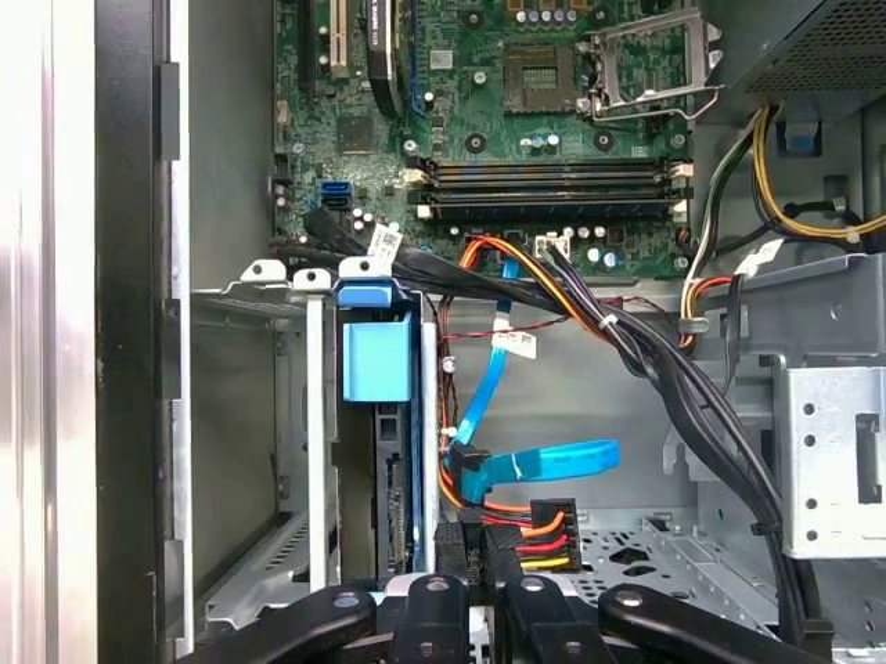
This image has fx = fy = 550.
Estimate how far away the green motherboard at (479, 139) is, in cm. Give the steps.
True size: about 24.1 cm
Edges: (276, 139), (688, 139)
Apparent size = 688 - 276 = 412 px
Distance from the camera = focal length * true size / apparent size = 550 * 24.1 / 412 = 32.2 cm
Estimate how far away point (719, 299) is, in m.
0.28
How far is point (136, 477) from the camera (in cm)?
16.6
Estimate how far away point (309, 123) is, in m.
0.32
